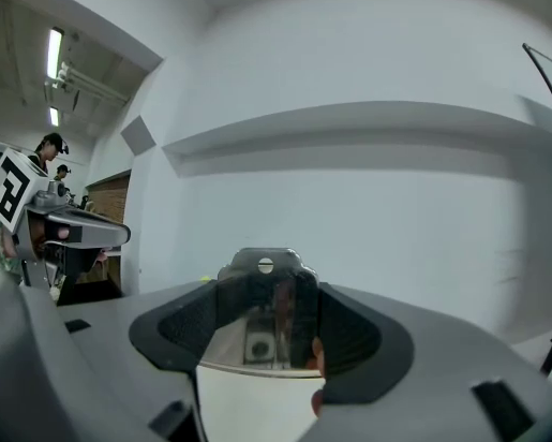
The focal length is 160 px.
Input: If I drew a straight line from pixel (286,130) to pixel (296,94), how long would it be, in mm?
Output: 149 mm
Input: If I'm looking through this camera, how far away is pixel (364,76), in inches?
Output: 14.0 in
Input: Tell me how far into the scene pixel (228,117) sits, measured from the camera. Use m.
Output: 0.555 m
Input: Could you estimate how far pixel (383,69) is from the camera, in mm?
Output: 330 mm
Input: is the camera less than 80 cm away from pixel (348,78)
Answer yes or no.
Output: yes
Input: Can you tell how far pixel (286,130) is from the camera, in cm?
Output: 57.7 cm
